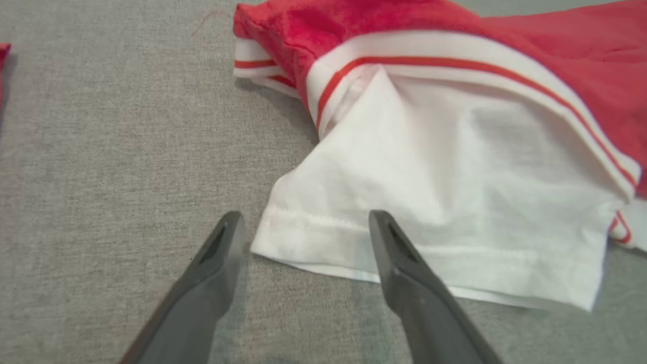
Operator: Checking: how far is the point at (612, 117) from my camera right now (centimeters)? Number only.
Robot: 11.6
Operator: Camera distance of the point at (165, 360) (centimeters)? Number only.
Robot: 5.8
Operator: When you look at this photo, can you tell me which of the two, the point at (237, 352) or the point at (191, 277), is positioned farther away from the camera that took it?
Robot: point at (237, 352)
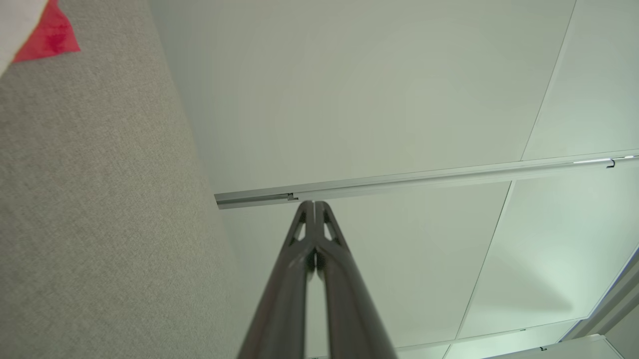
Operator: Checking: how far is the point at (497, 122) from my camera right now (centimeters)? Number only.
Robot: 52.0
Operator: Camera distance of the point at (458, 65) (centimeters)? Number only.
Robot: 45.4
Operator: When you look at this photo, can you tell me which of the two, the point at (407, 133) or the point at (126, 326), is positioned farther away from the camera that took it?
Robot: point at (407, 133)
